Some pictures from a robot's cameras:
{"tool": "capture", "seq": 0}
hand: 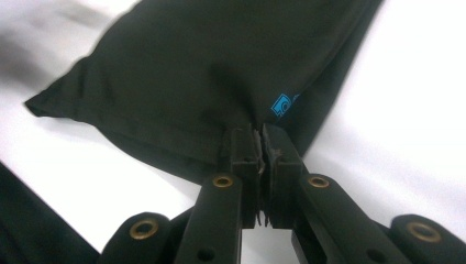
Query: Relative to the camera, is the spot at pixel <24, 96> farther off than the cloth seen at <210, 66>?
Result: Yep
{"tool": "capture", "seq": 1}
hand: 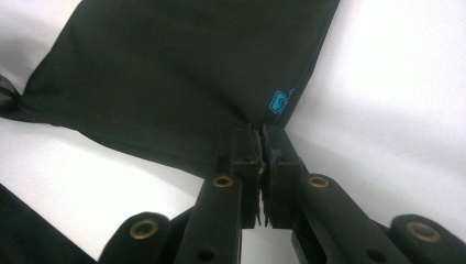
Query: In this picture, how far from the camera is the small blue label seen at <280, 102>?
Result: The small blue label seen at <280, 102> lies at roughly 12.9 centimetres from the camera.
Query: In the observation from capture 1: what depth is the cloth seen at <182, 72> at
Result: In camera coordinates, the cloth seen at <182, 72> has a depth of 16.5 centimetres.
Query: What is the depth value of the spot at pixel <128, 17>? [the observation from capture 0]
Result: The spot at pixel <128, 17> is at a depth of 20.7 centimetres.
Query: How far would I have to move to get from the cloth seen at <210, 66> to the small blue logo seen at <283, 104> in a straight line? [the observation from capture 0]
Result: The 3D distance between the cloth seen at <210, 66> and the small blue logo seen at <283, 104> comes to 6.3 centimetres.
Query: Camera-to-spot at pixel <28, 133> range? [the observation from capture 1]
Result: Measured from the camera, the spot at pixel <28, 133> is 18.8 centimetres away.
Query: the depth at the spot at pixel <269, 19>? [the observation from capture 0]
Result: The distance from the camera to the spot at pixel <269, 19> is 18.2 centimetres.
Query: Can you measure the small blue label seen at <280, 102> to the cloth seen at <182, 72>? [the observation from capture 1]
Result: The distance separating the small blue label seen at <280, 102> and the cloth seen at <182, 72> is roughly 7.5 centimetres.
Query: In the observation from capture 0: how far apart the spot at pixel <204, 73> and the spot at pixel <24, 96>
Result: Measured point to point, the spot at pixel <204, 73> and the spot at pixel <24, 96> are 17.9 centimetres apart.
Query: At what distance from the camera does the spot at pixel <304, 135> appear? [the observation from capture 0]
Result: The estimated depth of the spot at pixel <304, 135> from the camera is 15.1 centimetres.
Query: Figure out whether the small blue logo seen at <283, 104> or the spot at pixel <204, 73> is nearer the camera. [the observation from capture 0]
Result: Between the spot at pixel <204, 73> and the small blue logo seen at <283, 104>, the one closer to the camera is the small blue logo seen at <283, 104>.
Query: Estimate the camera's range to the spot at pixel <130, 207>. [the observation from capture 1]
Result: The distance from the camera to the spot at pixel <130, 207> comes out to 15.1 centimetres.
